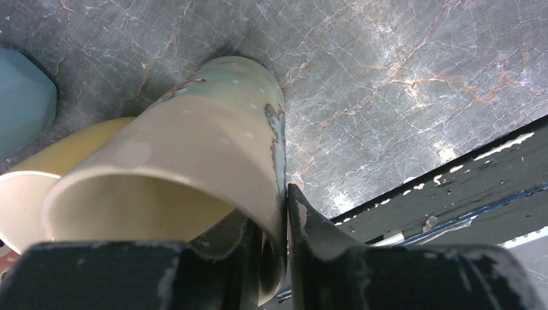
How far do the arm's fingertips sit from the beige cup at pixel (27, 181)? 13.6 cm
